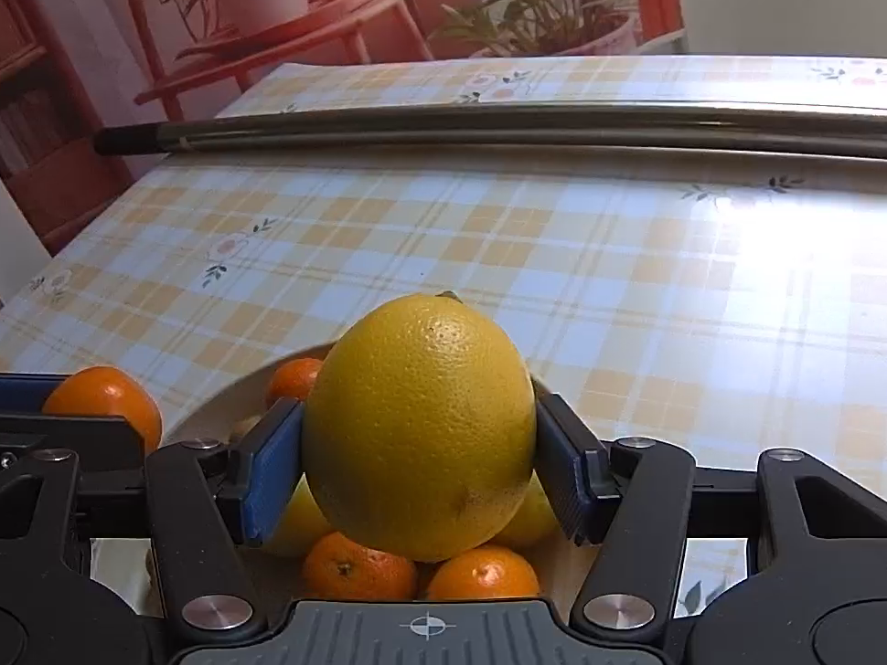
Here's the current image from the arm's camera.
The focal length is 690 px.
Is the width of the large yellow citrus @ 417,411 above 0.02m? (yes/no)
yes

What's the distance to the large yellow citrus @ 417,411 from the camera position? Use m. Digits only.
0.122

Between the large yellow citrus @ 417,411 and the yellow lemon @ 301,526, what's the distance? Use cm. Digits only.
12.4

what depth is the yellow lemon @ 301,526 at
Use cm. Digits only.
21.9

